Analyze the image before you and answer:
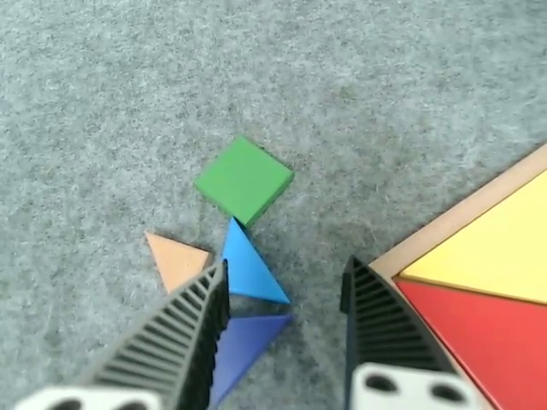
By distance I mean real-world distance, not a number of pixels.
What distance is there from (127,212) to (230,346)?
83mm

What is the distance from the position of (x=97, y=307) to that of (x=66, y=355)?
24 millimetres

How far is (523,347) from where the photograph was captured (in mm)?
149

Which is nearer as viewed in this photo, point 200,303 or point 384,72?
point 200,303

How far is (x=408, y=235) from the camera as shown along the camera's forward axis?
0.175 meters

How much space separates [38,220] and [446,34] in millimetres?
233

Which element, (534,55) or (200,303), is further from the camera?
(534,55)

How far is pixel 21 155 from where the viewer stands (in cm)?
21.2

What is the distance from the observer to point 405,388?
74 millimetres

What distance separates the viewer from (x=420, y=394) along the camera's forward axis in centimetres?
7.3

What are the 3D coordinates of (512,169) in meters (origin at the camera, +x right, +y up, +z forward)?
(0.110, 0.014, 0.174)

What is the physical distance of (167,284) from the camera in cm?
17.1

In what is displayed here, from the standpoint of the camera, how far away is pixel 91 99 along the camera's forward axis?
22.1 centimetres

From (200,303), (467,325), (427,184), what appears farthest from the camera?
(427,184)

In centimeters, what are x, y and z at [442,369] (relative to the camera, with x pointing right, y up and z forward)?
(3.8, -3.6, 8.3)

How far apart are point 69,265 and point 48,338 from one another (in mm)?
33

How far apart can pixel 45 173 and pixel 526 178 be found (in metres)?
0.231

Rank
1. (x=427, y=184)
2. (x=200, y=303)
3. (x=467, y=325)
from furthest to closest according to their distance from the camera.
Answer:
(x=427, y=184) > (x=467, y=325) > (x=200, y=303)

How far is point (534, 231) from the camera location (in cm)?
16.1

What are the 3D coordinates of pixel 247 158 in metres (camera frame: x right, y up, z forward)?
(-0.009, 0.021, 0.189)

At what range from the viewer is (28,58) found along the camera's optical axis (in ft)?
0.780

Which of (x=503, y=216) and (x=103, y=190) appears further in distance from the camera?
(x=103, y=190)

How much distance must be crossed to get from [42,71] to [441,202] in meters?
0.234
